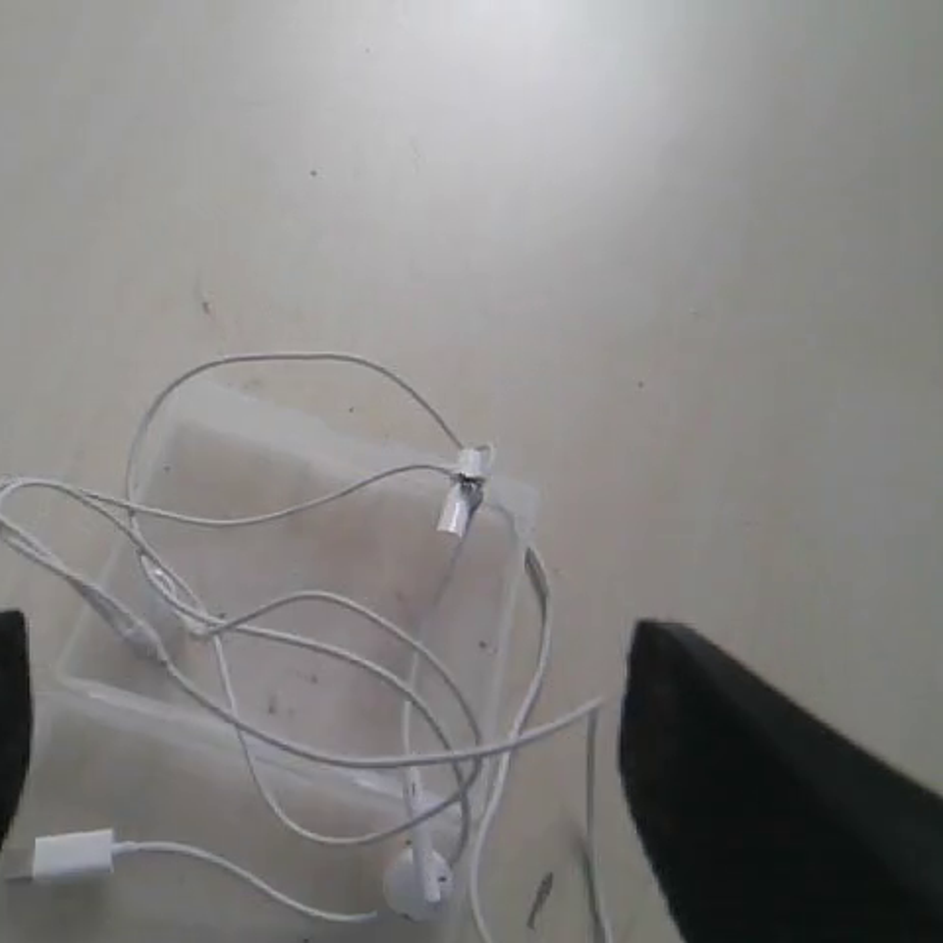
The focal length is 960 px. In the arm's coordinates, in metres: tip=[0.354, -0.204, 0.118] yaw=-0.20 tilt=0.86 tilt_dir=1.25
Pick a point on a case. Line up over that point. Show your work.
Case: pixel (354, 531)
Going straight down, the gripper lands at: (256, 822)
Offset right in the picture ≈ 0.026 m
Offset up in the picture ≈ 0.080 m
Picture right, in the arm's axes = (cos(yaw), sin(yaw)) = (cos(-0.20), sin(-0.20)) = (0.980, -0.199)
Picture up, in the arm's axes = (-sin(yaw), cos(yaw)) = (0.199, 0.980)
Move = offset right × picture right + offset up × picture up = 0.026 × (0.980, -0.199) + 0.080 × (0.199, 0.980) = (0.041, 0.073) m
New position = tip + move = (0.354, -0.204) + (0.041, 0.073) = (0.395, -0.131) m
Length of the move = √(0.041² + 0.073²) = 0.084 m
Lined up before moving (within 0.02 m)? 0.084 ≥ 0.02, so no
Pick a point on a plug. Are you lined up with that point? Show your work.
Plug: pixel (75, 855)
Going straight down, the gripper lands at: (256, 822)
Offset right in the picture ≈ -0.042 m
Offset up in the picture ≈ -0.008 m
Picture right, in the arm's axes = (cos(yaw), sin(yaw)) = (cos(-0.20), sin(-0.20)) = (0.980, -0.199)
Picture up, in the arm's axes = (-sin(yaw), cos(yaw)) = (0.199, 0.980)
Move = offset right × picture right + offset up × picture up = -0.042 × (0.980, -0.199) + (-0.008) × (0.199, 0.980) = (-0.043, 0.001) m
New position = tip + move = (0.354, -0.204) + (-0.043, 0.001) = (0.311, -0.203) m
Length of the move = √((-0.043)² + 0.001²) = 0.043 m
Lined up (within 0.02 m)? 0.043 ≥ 0.02, so no
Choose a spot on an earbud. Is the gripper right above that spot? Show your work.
Earbud: pixel (423, 881)
Going straight down, the gripper lands at: (256, 822)
Offset right in the picture ≈ 0.041 m
Offset up in the picture ≈ -0.012 m
Picture right, in the arm's axes = (cos(yaw), sin(yaw)) = (cos(-0.20), sin(-0.20)) = (0.980, -0.199)
Picture up, in the arm's axes = (-sin(yaw), cos(yaw)) = (0.199, 0.980)
Move = offset right × picture right + offset up × picture up = 0.041 × (0.980, -0.199) + (-0.012) × (0.199, 0.980) = (0.038, -0.020) m
New position = tip + move = (0.354, -0.204) + (0.038, -0.020) = (0.392, -0.224) m
Length of the move = √(0.038² + (-0.020)²) = 0.043 m
Lined up (within 0.02 m)? 0.043 ≥ 0.02, so no
